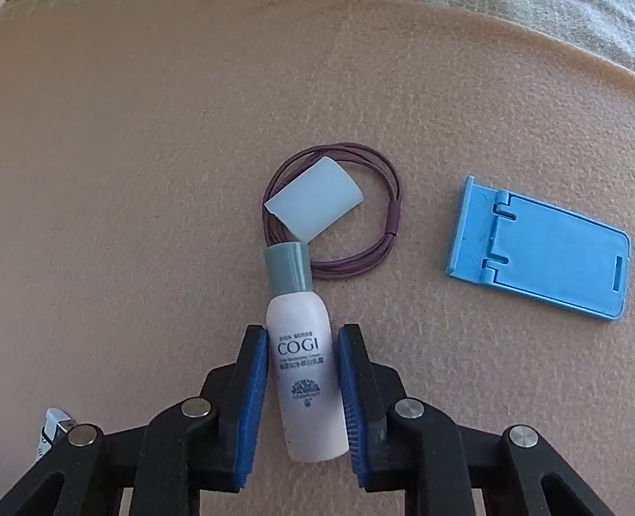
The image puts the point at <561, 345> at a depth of 11.4 cm.
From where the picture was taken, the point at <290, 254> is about 11.9 cm away.
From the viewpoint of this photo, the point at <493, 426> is 11.3 cm away.
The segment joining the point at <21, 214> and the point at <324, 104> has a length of 18.1 cm.
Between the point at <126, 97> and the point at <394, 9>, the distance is 14.7 cm.
